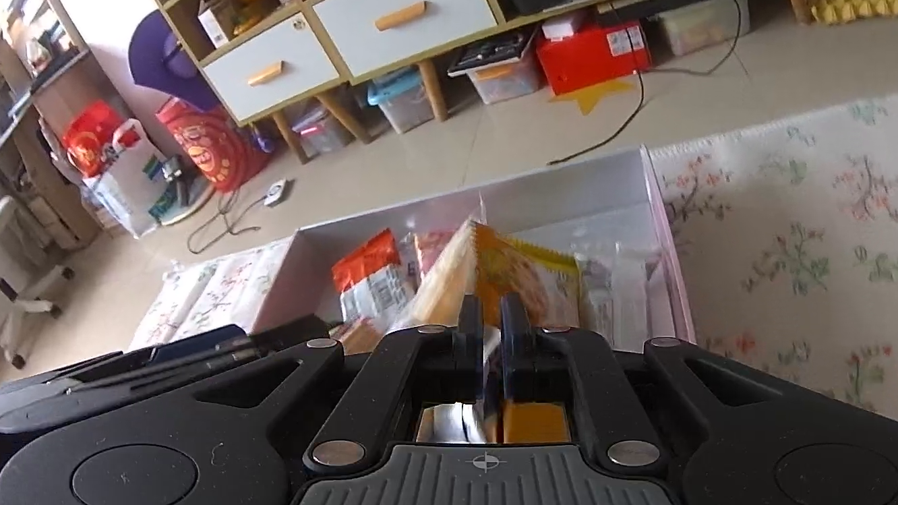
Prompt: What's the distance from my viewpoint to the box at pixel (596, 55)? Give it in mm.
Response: 968

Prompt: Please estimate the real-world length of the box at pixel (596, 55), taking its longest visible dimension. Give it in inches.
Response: 8.5

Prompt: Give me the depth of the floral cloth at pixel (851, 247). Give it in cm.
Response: 21.0

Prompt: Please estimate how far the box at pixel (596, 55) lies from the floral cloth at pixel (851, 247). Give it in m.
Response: 0.813

